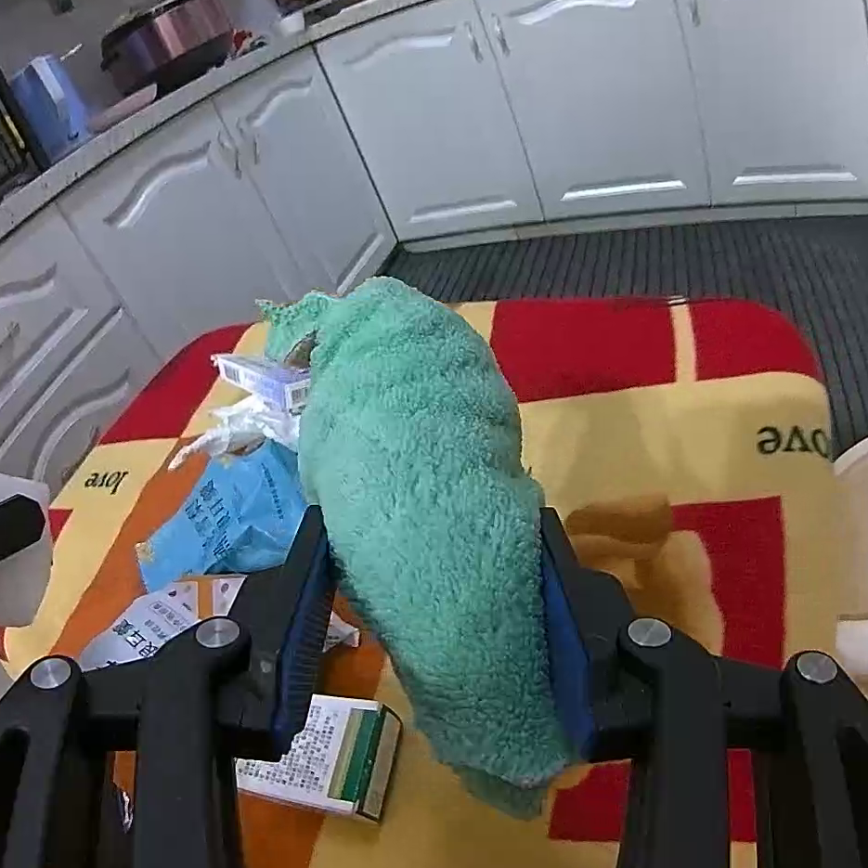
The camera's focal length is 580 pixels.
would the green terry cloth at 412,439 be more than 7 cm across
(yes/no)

No.

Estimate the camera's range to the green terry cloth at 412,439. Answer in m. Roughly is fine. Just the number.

0.11

